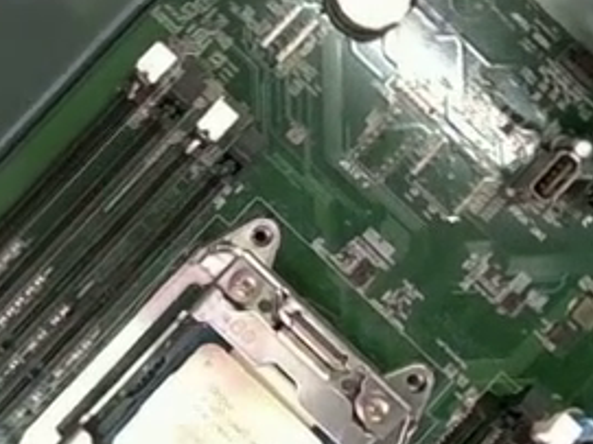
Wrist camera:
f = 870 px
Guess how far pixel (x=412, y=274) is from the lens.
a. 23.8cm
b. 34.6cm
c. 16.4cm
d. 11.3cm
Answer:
a
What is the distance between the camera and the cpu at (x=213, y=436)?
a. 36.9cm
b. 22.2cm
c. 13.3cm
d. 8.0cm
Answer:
b
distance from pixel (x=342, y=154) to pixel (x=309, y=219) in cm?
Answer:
2.0cm
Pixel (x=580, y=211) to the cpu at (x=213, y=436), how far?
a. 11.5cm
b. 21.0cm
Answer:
a
